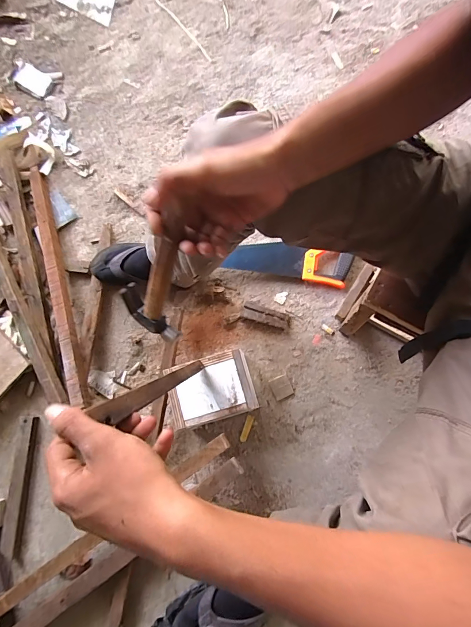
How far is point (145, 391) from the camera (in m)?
0.446
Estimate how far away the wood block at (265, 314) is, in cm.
79.8
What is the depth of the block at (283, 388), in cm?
75.5
